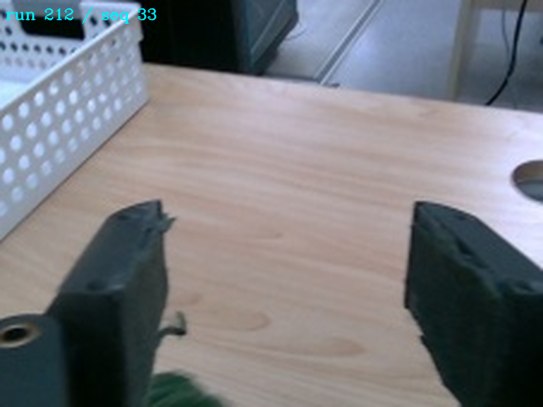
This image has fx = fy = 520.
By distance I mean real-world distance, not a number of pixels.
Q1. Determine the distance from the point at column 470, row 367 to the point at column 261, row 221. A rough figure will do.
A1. approx. 26 cm

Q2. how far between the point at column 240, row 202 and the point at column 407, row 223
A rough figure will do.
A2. approx. 11 cm

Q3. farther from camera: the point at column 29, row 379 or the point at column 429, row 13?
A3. the point at column 429, row 13

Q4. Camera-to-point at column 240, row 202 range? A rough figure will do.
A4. approx. 35 cm

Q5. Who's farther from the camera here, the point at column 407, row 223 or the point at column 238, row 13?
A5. the point at column 238, row 13

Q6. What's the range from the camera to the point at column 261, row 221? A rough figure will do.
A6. approx. 34 cm

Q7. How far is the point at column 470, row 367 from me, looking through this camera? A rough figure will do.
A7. approx. 8 cm

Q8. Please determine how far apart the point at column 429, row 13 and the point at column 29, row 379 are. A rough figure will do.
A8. approx. 246 cm

